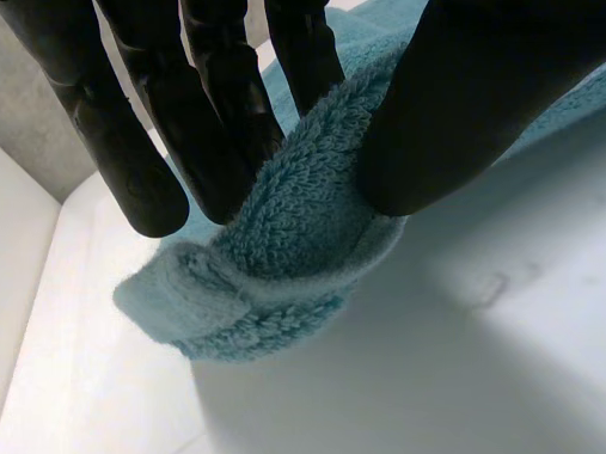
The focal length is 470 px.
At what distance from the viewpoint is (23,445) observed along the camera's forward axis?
255mm

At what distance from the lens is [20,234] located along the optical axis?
0.47 metres

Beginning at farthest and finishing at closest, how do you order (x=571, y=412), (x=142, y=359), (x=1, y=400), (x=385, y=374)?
(x=1, y=400) > (x=142, y=359) > (x=385, y=374) > (x=571, y=412)

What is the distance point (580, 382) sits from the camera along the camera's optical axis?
0.12 m

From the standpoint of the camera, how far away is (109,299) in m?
0.32

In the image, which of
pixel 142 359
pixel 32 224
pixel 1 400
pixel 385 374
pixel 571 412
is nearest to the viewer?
pixel 571 412

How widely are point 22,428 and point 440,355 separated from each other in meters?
0.25

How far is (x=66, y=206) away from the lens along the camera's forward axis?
0.60 metres

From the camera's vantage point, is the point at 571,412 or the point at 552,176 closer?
the point at 571,412

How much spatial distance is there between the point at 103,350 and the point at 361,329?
179 millimetres

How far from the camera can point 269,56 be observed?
1.914 feet

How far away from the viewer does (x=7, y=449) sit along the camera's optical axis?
26.0 cm

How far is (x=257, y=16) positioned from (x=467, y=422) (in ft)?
2.03

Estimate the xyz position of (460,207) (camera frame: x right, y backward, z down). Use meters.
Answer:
(0.063, -0.192, -0.008)

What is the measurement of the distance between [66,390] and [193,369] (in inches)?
4.28

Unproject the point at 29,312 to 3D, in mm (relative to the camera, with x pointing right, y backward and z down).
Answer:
(-237, -394, 74)

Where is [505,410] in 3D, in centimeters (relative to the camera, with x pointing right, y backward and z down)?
(5.5, -12.9, 5.0)

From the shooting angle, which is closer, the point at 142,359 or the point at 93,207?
the point at 142,359

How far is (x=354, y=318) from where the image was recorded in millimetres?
181

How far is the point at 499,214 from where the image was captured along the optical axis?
0.584 feet

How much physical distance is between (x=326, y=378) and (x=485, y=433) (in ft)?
0.19

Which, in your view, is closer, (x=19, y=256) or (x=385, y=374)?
(x=385, y=374)
